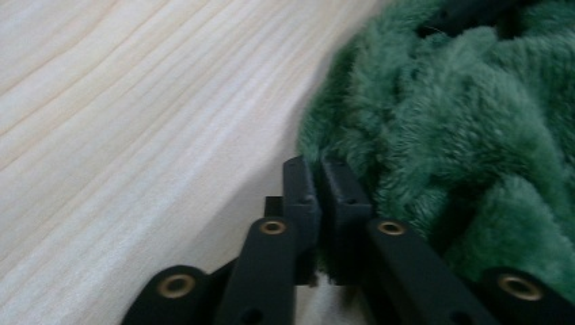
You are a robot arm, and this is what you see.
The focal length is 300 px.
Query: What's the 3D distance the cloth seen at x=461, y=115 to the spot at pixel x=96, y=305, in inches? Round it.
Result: roughly 5 in
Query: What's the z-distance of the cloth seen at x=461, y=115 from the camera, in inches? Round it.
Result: It's 3 in away.
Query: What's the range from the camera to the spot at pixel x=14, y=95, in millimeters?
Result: Depth: 113 mm.
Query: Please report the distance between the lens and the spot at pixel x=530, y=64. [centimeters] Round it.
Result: About 8 cm from the camera.
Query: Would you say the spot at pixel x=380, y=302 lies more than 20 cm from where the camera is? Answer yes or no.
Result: no
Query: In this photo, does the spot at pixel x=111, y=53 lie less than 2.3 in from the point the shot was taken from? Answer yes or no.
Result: no
